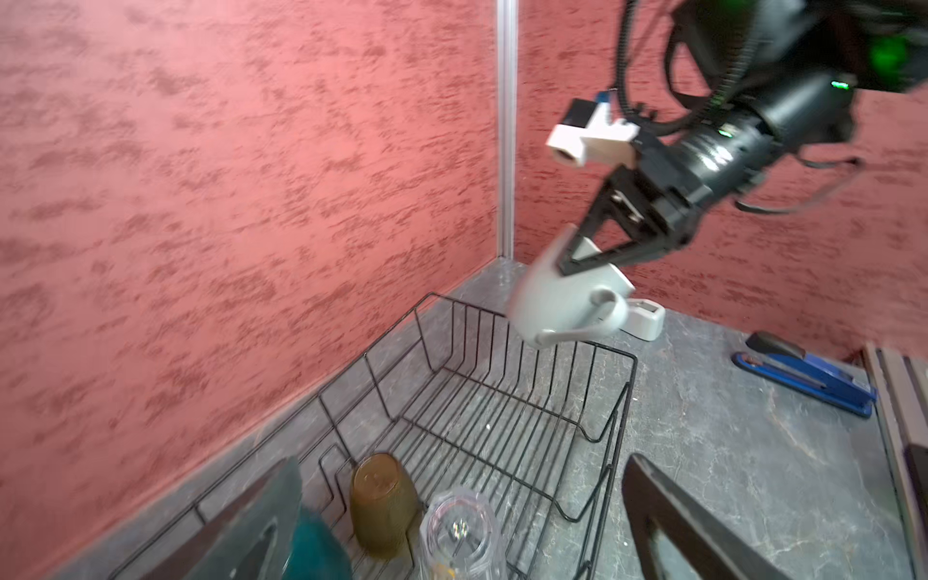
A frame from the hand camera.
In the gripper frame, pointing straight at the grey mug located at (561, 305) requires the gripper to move down.
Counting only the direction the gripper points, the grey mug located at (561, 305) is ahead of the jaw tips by 0.19 m.
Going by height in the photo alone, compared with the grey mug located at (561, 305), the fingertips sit lower.
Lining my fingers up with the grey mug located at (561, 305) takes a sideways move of 0.09 m right.
